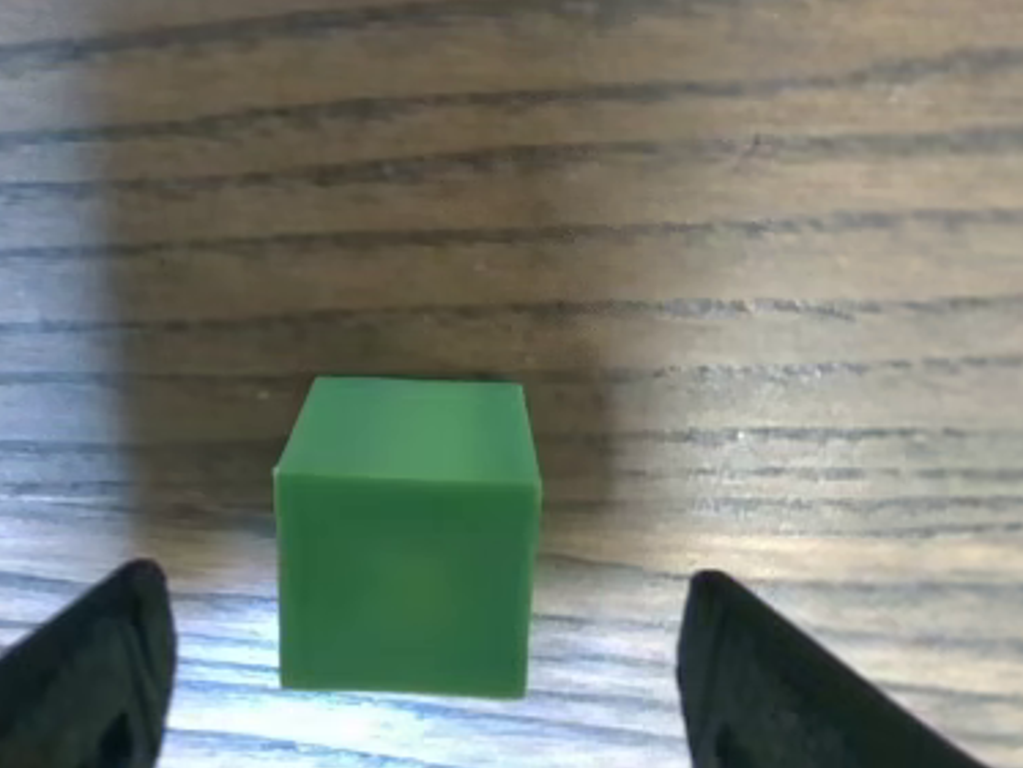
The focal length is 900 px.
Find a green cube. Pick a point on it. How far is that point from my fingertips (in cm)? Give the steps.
Where the fingertips would meet: pixel (422, 615), depth ≈ 9.9 cm
Green cube: pixel (408, 465), depth ≈ 9.0 cm
Ahead = object depth - fingertip depth = 9.0 - 9.9 = -0.9 cm
Right of the fingertips ≈ -0.1 cm
Down from the fingertips ≈ -1.8 cm
Distance = √(ahead² + right² + down²) = √((-0.9)² + (-0.1)² + (-1.8)²) = 2.0 cm
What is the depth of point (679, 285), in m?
0.108
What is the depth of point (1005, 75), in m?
0.101
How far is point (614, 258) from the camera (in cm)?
10.7
